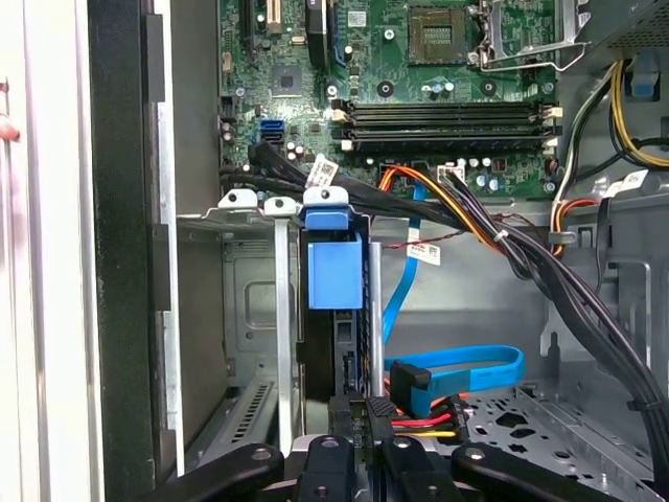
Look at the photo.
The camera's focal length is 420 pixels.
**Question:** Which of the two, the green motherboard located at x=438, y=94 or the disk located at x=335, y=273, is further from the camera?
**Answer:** The green motherboard.

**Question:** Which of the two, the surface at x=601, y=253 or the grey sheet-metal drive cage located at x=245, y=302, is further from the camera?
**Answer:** The grey sheet-metal drive cage located at x=245, y=302.

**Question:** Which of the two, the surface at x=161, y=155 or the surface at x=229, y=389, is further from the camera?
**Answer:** The surface at x=229, y=389.

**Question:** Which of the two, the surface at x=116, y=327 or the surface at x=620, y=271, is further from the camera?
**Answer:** The surface at x=620, y=271.

